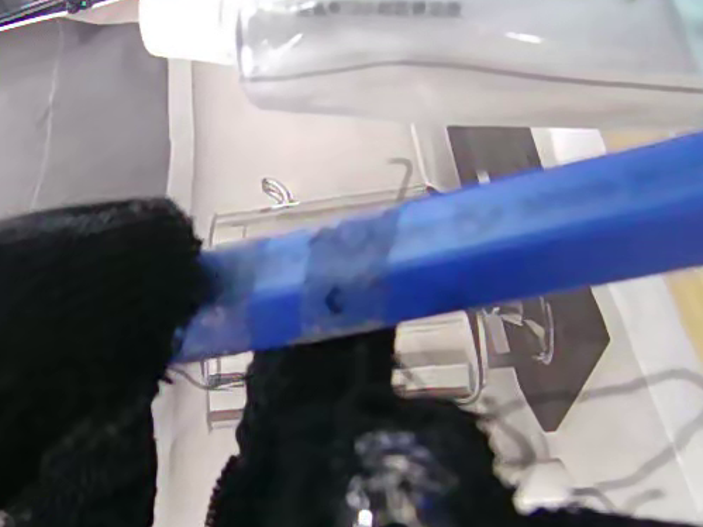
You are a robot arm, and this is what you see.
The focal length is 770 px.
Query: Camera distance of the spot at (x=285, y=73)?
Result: around 14.1 cm
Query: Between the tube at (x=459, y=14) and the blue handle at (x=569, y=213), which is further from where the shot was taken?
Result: the tube
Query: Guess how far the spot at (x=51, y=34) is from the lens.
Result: around 92.4 cm
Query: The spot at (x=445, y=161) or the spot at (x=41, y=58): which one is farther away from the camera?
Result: the spot at (x=41, y=58)
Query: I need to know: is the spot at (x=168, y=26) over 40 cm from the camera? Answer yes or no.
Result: no
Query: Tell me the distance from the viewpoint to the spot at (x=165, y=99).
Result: around 84.6 cm
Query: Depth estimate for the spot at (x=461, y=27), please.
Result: around 13.3 cm
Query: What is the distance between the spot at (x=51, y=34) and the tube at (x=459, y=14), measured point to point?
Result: around 91.6 cm
